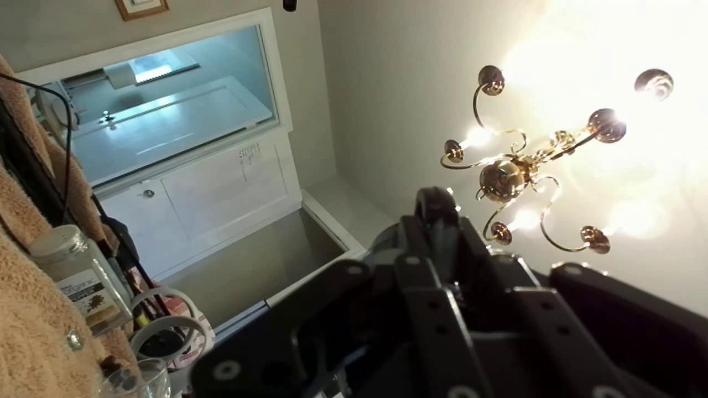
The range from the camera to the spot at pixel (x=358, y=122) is 153.3 in.
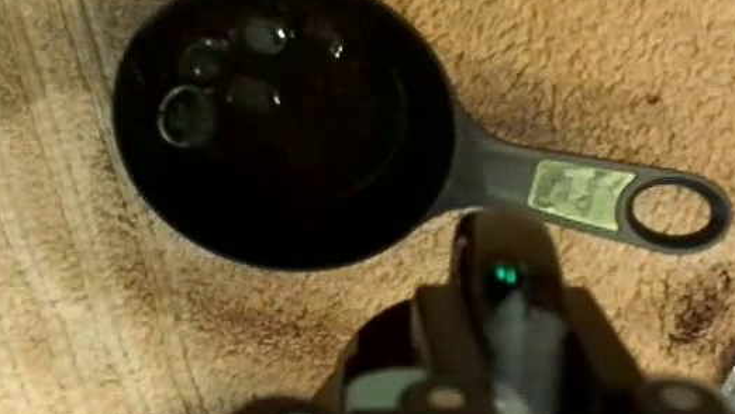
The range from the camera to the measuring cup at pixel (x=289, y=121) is 12.1 in.
